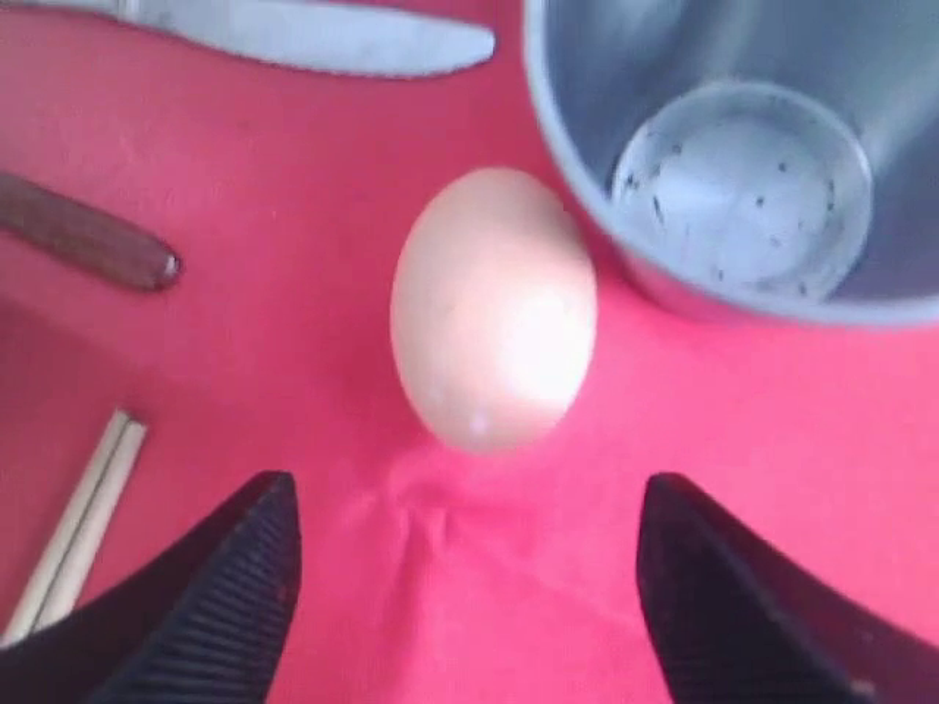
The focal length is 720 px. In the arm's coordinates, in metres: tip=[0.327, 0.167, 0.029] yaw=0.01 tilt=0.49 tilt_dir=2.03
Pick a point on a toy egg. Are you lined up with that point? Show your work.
Toy egg: at (493, 307)
Where the gripper would land: (504, 481)
Offset right in the image: about 0.003 m
Offset up in the image: about 0.036 m
Image right, in the arm's axes = (cos(yaw), sin(yaw)) = (cos(0.01), sin(0.01)) = (1.000, 0.010)
Image up, in the arm's axes = (-sin(yaw), cos(yaw)) = (-0.010, 1.000)
Move = offset right * image right + offset up * image up = 0.003 * (1.000, 0.010) + 0.036 * (-0.010, 1.000) = (0.003, 0.036) m
Target = tip + move = (0.327, 0.167) + (0.003, 0.036) = (0.330, 0.203) m
Distance to move = sqrt(0.003^2 + 0.036^2) = 0.036 m
Lined up (within 0.02 m)? 0.036 >= 0.02, so no
